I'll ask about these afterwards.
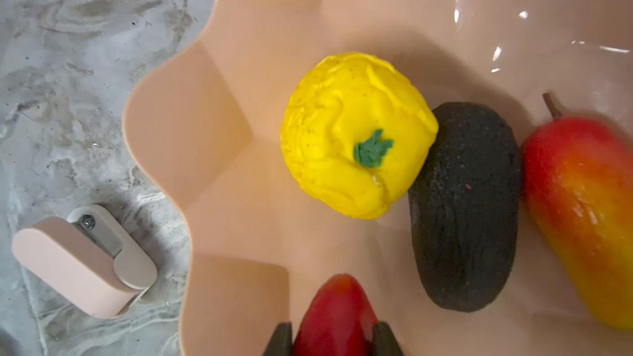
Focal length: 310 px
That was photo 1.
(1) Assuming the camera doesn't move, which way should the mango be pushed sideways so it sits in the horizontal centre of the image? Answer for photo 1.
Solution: left
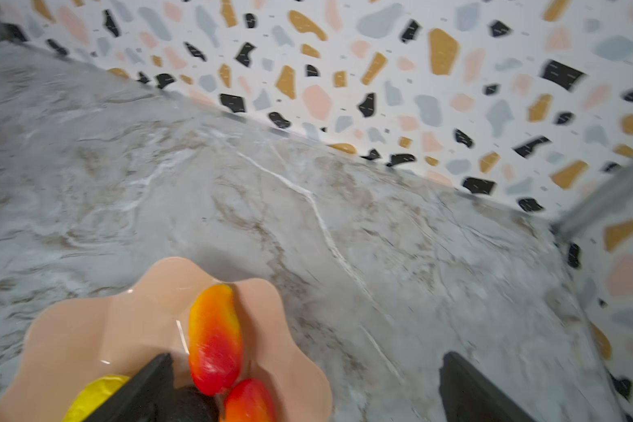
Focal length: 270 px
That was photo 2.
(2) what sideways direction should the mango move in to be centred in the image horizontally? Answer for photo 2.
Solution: right
